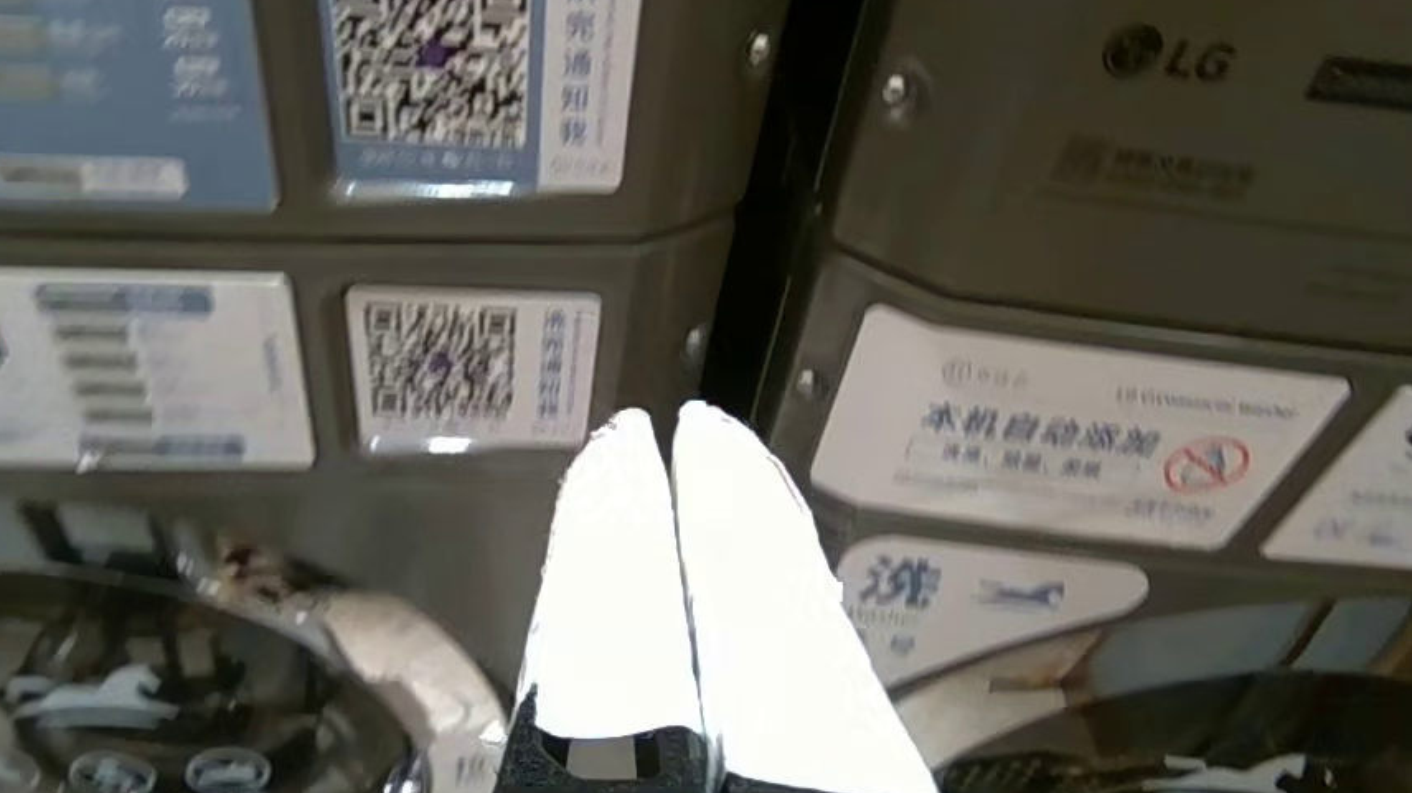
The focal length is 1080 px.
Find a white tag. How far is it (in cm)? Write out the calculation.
Pixel: (1003, 431)
Opposite edges: (835, 400), (1285, 471)
Size in the image = √((1285 - 835)² + (471 - 400)²) = 456 px
Real size ≈ 19.1 cm
Distance from the camera = focal length × real size / size in the image = 1080 × 19.1 / 456 = 45.2 cm
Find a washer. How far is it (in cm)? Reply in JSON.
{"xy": [1193, 398], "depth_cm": 42.4}
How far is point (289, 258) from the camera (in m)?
0.394
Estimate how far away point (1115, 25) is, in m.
0.320
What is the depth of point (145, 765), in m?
0.691
